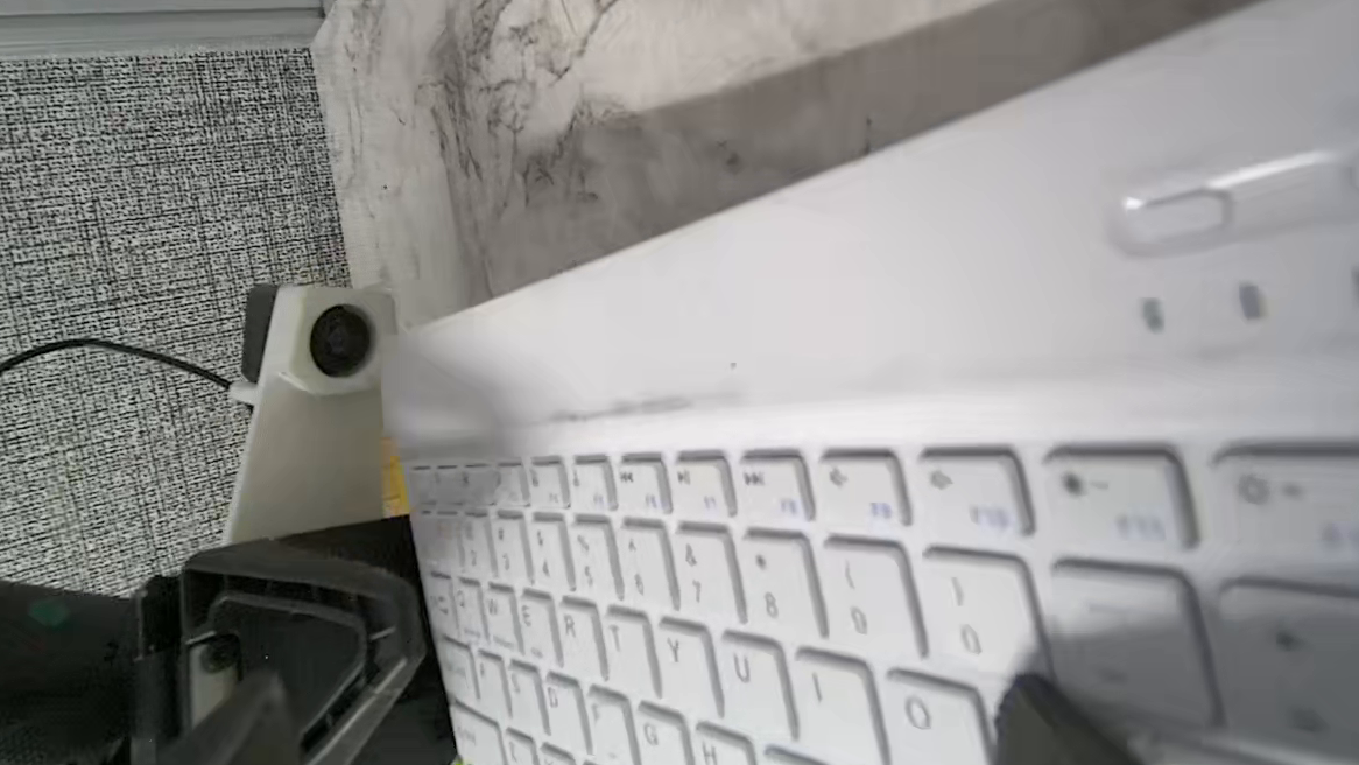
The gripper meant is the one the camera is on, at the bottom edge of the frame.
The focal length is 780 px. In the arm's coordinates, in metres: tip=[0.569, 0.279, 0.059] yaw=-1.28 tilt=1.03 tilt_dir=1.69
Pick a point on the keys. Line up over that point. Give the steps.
Keys: at (710, 695)
Where the gripper would land: (844, 642)
Gap right in the image: about -0.024 m
Gap up in the image: about -0.025 m
Image right, in the arm's axes = (cos(yaw), sin(yaw)) = (cos(-1.28), sin(-1.28)) = (0.287, -0.958)
Image up, in the arm's axes = (-sin(yaw), cos(yaw)) = (0.958, 0.287)
Move = gap right * image right + gap up * image up = -0.024 * (0.287, -0.958) + (-0.025) * (0.958, 0.287) = (-0.031, 0.016) m
Goal = tip + move = (0.569, 0.279) + (-0.031, 0.016) = (0.538, 0.295) m
Distance to move = sqrt((-0.031)^2 + 0.016^2) = 0.035 m
Lined up already (within 0.02 m)? 0.035 >= 0.02, so no
